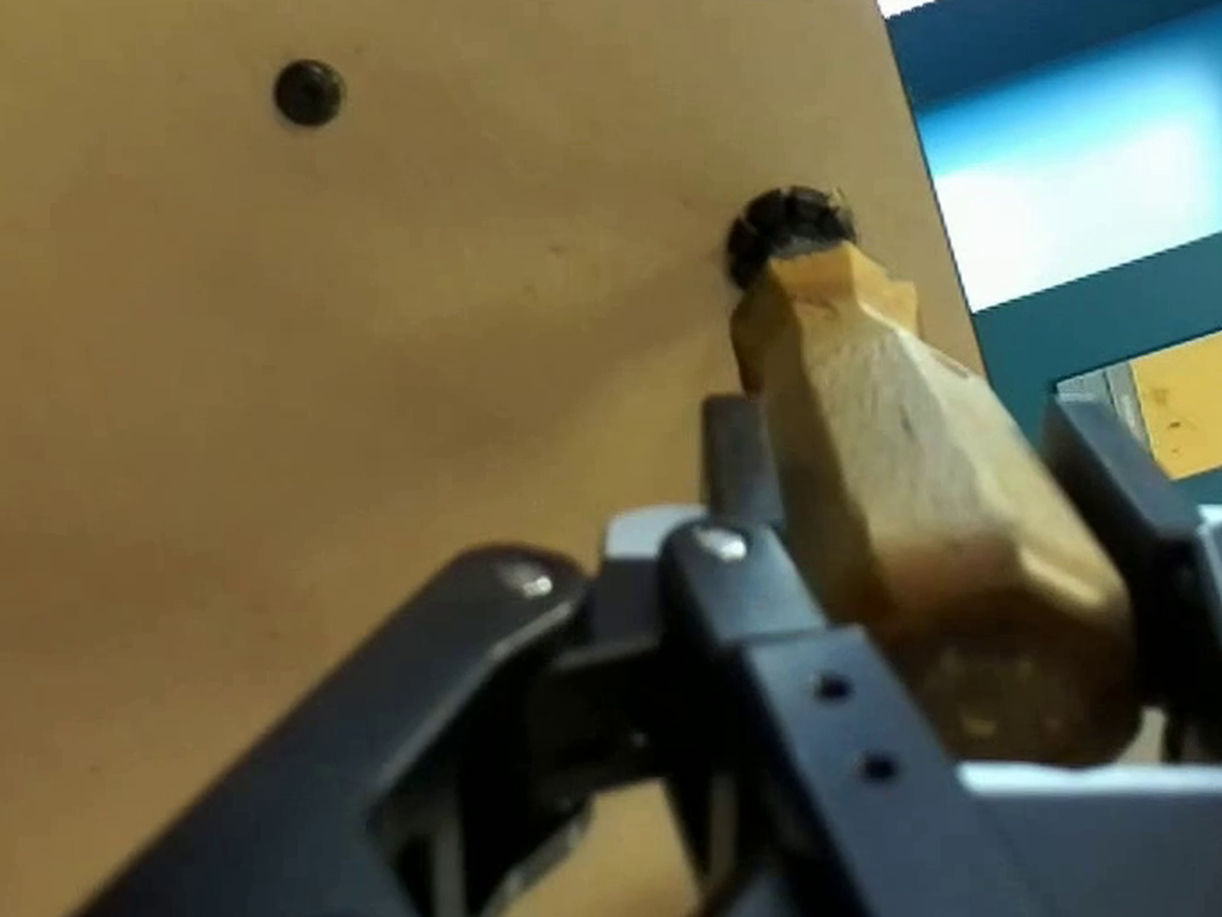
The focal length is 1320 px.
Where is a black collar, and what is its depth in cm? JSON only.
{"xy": [770, 230], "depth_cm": 28.8}
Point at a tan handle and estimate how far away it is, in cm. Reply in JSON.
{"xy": [948, 512], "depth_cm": 13.4}
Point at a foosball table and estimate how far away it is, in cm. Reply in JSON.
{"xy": [223, 404], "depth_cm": 31.1}
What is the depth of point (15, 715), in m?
0.340
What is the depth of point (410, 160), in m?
0.291
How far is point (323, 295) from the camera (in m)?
0.302
